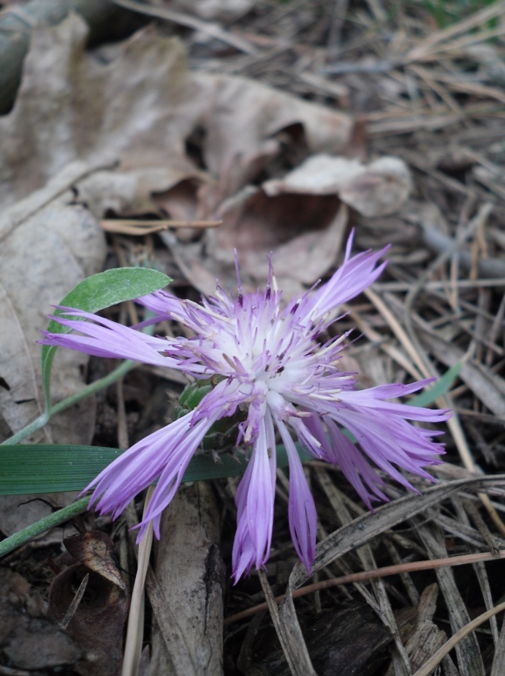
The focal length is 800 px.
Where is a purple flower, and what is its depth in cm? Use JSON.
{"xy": [266, 404], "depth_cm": 9.9}
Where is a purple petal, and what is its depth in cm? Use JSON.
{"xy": [256, 503], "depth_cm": 9.6}
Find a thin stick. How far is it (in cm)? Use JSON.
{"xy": [151, 225], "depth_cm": 14.4}
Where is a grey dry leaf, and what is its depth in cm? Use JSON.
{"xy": [350, 182], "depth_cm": 15.6}
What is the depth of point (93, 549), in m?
0.098
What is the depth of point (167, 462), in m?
0.097
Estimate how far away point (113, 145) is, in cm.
16.0
